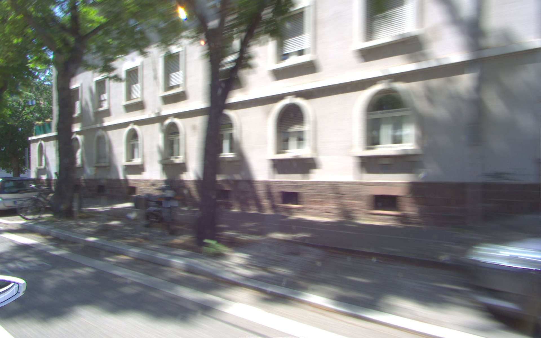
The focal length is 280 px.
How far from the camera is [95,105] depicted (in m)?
16.1

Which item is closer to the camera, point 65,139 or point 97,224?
point 97,224

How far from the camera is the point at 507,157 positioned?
6355 mm

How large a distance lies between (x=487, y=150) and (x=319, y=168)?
13.9 ft

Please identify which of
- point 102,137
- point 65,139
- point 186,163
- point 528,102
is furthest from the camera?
point 102,137

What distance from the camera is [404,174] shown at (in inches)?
295

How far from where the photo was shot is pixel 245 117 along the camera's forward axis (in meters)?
10.3

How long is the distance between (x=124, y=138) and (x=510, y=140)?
15.5m

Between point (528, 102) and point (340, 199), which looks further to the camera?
point (340, 199)

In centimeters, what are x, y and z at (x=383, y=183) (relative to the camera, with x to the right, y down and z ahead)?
(314, 26, 768)

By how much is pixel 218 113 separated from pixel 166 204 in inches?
119

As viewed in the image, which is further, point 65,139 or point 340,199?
point 65,139

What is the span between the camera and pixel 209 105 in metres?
5.47

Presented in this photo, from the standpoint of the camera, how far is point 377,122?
317 inches

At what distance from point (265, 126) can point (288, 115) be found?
0.90 meters

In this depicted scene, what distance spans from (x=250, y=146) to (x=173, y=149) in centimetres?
491

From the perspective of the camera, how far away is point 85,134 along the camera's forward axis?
16.8 metres

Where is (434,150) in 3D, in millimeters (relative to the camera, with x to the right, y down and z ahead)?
(4208, -586, 7100)

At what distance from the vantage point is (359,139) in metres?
8.06

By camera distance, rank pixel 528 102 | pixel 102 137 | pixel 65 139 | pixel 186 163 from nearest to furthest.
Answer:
pixel 528 102 → pixel 65 139 → pixel 186 163 → pixel 102 137

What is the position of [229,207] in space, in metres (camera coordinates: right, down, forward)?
(-1.58, 1.23, 10.64)

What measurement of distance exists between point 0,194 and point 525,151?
661 inches

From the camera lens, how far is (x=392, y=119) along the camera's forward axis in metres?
7.86
